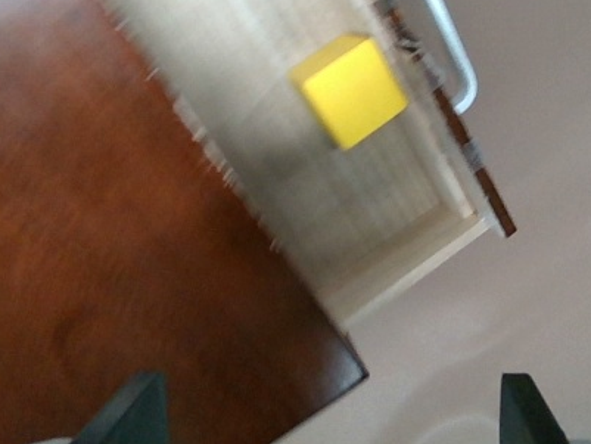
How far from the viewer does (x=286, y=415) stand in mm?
357

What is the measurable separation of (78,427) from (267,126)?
0.203 metres

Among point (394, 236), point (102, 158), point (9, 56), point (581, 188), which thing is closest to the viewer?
point (9, 56)

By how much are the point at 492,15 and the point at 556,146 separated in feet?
0.527

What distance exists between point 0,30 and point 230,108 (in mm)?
146

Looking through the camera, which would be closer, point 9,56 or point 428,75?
point 9,56

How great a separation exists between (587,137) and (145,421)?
1.852 ft

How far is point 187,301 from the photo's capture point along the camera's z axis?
0.313 m

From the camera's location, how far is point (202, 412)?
34.1cm

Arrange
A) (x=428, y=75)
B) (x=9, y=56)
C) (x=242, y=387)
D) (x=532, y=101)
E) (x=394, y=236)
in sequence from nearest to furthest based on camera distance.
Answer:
(x=9, y=56), (x=428, y=75), (x=242, y=387), (x=394, y=236), (x=532, y=101)

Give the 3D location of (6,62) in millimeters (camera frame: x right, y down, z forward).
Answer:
(-121, -68, 252)

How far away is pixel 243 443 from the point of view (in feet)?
1.170

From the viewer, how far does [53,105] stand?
26.2cm

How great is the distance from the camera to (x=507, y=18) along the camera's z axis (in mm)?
504

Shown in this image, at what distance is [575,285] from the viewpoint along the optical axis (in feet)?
2.117

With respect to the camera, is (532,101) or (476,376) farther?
(476,376)

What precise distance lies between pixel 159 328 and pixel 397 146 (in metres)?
0.202

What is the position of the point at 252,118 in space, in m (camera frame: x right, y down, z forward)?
(-0.027, -0.068, 0.375)

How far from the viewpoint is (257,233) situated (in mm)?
307

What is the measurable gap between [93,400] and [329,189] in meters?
0.194

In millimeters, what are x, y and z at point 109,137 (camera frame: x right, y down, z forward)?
(-84, -39, 273)

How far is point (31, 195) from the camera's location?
0.275 meters

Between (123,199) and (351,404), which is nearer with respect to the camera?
(123,199)
